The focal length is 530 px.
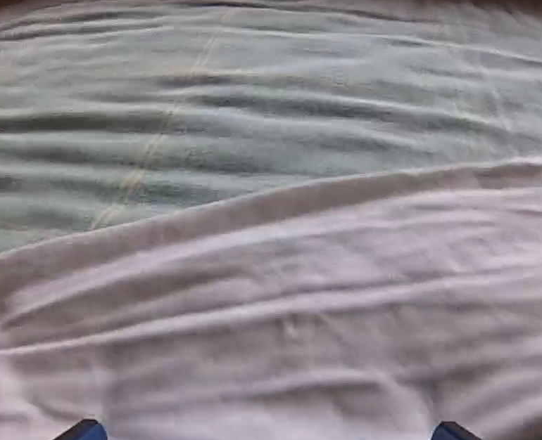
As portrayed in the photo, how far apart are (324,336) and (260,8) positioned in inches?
12.54

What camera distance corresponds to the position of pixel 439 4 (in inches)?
16.33

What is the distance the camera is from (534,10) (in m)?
0.417

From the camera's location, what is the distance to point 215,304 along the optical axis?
0.178 meters

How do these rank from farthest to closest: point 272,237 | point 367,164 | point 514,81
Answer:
point 514,81
point 367,164
point 272,237

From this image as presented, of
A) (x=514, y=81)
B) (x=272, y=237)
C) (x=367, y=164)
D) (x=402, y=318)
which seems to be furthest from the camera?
(x=514, y=81)

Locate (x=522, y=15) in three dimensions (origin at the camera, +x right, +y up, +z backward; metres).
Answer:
(0.221, 0.191, -0.406)

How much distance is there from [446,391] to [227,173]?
13.6cm

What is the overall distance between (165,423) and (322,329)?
5.9 cm

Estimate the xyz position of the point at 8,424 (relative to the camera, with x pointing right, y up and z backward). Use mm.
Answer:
(-85, -63, -144)

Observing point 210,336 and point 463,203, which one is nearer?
point 210,336

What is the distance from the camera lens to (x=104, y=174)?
24.1cm

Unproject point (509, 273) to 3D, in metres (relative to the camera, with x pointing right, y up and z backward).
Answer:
(0.090, -0.018, -0.182)

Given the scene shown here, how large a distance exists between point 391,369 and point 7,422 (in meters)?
0.126

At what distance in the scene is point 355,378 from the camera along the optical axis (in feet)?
0.508

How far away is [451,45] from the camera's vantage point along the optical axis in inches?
13.80

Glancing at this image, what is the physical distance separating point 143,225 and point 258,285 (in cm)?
5.5

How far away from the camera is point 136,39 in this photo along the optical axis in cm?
36.6

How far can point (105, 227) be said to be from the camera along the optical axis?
8.07 inches

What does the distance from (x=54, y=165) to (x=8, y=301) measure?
0.088 m

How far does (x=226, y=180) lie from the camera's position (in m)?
0.232

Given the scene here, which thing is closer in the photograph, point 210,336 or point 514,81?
point 210,336

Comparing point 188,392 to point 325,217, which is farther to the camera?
point 325,217
